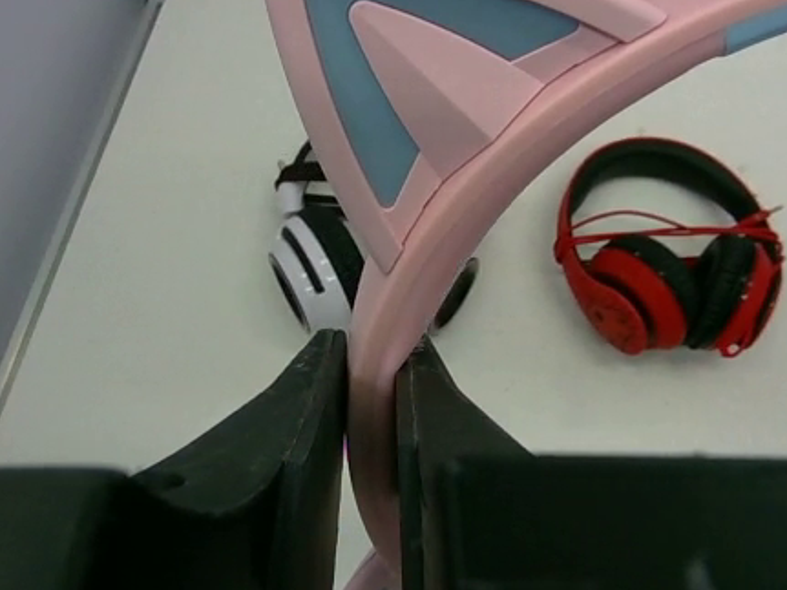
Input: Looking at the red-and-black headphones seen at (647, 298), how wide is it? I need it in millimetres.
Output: 168 mm.
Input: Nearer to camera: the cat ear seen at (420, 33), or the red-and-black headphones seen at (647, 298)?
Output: The cat ear.
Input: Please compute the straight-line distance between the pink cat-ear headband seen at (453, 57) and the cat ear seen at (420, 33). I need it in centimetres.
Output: 0.6 cm.
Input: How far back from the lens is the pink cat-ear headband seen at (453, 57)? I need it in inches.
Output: 3.9 in.
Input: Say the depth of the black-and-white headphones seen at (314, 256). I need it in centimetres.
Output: 48.0 cm.
